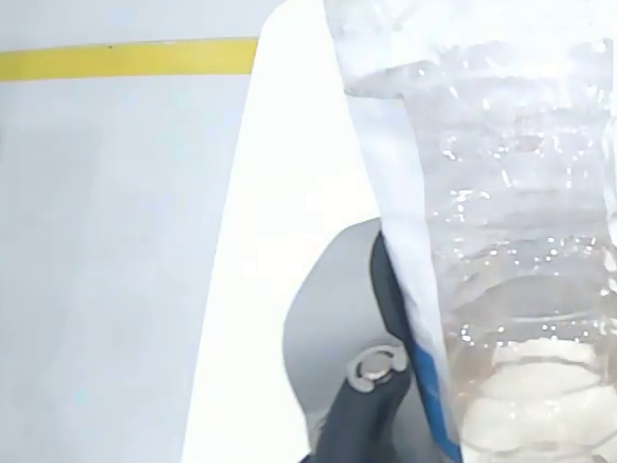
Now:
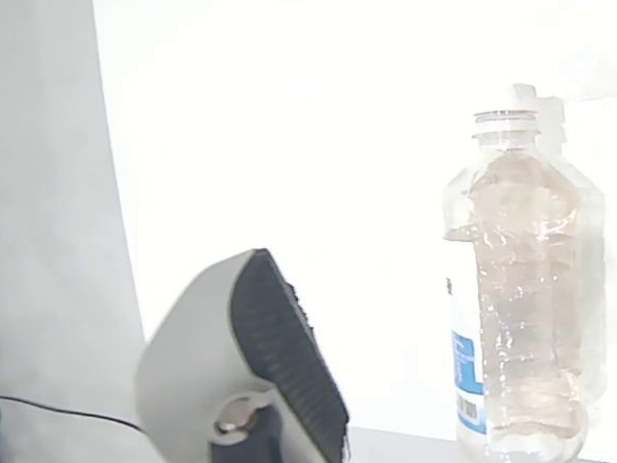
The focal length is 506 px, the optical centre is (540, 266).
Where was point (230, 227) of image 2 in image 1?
[265, 438]
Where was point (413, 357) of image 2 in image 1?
out of view
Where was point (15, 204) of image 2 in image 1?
[14, 353]
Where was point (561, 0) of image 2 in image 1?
hidden
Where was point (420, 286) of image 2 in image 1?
out of view
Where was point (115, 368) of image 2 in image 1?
out of view
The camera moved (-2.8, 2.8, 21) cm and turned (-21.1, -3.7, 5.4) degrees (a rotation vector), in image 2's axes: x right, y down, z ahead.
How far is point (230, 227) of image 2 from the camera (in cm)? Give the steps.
Match in image 1: (265, 438)
Lens distortion: too large to triangulate
Estimated depth ≈ 31.0 cm
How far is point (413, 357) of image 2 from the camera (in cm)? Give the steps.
Match in image 1: out of view, so can't triangulate
Estimated depth ≈ 30.3 cm
